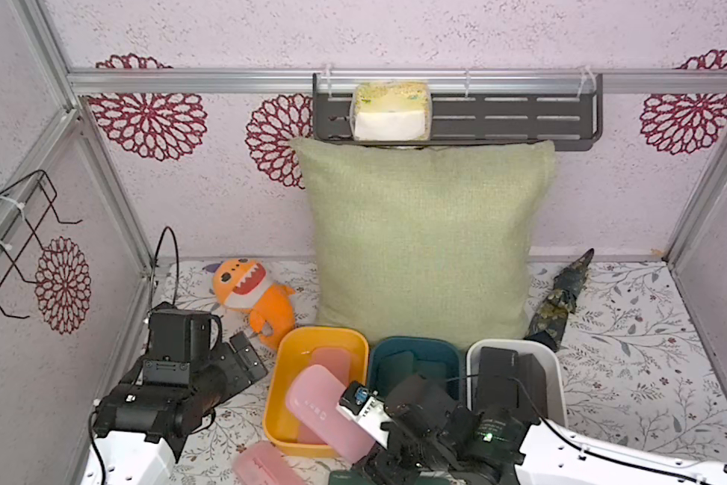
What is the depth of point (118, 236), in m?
1.182
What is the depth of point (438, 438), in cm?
59.6
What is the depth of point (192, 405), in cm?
55.7
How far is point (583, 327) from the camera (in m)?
1.125
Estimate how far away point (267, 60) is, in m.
0.940
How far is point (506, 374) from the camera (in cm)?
100.2
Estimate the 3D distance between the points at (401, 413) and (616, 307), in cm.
72.9
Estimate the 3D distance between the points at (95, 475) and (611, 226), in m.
1.115
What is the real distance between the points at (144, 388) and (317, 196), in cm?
48.9
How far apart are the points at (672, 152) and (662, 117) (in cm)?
9.1
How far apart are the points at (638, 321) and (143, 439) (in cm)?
97.5
